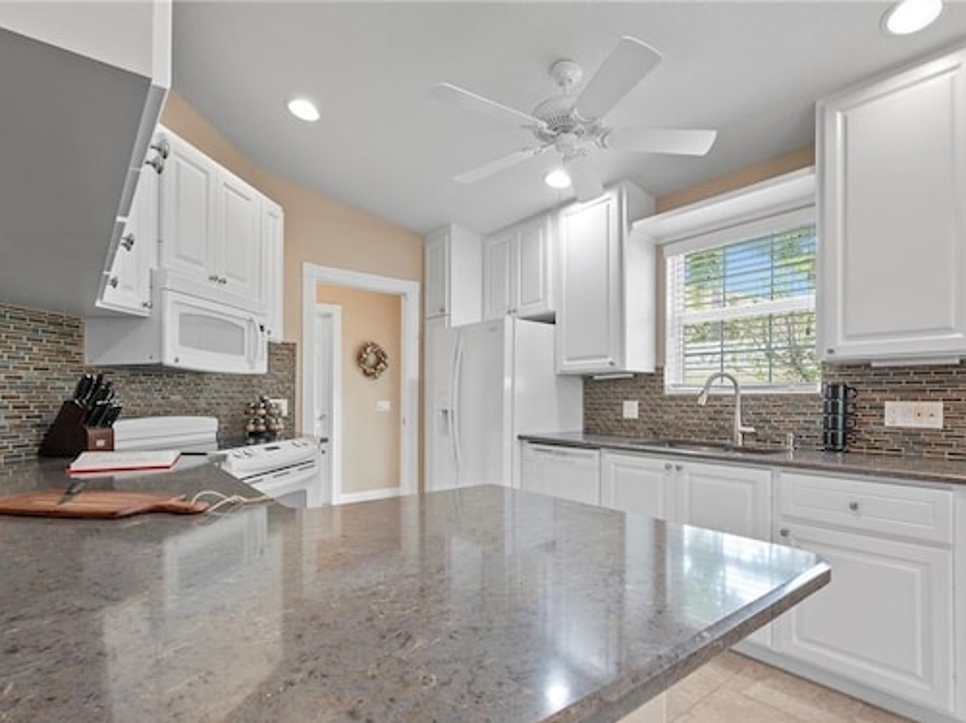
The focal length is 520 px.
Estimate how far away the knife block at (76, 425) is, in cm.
214.8
